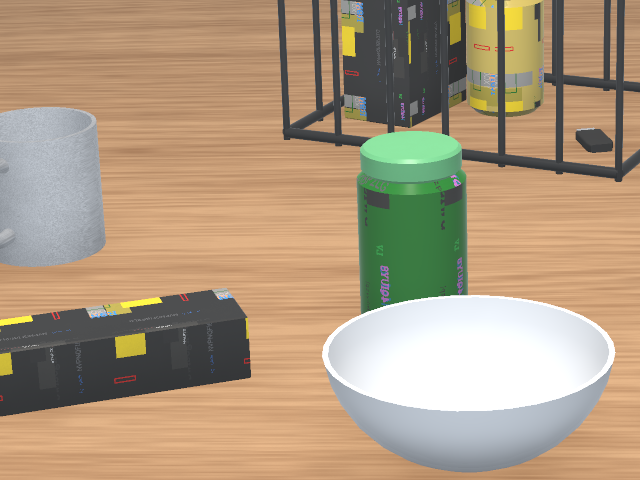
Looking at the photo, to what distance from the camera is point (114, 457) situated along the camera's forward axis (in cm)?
107.3

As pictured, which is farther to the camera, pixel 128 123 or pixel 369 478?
pixel 128 123

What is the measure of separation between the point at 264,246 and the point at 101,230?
11.1 cm

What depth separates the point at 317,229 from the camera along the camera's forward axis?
139.6cm

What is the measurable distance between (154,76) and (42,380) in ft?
2.28

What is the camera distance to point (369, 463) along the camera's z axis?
105.6 centimetres

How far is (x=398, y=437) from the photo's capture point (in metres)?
1.01

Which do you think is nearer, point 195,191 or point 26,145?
point 26,145

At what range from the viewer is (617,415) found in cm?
109.9

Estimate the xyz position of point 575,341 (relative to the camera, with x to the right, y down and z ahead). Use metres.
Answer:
(0.138, 0.055, 1.090)

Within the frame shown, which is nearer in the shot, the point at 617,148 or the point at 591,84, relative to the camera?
the point at 617,148

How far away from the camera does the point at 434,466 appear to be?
1.03 meters

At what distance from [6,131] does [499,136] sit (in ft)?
1.20

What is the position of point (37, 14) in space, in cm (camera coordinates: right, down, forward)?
(-28.2, -22.5, 202.2)

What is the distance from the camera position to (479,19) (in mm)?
1606

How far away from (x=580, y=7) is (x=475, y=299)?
0.90 m

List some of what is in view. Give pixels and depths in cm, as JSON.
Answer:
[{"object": "bowl", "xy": [468, 374], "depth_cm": 111.7}, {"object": "plug", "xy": [594, 140], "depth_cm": 153.7}]

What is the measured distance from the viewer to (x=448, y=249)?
1.19 meters
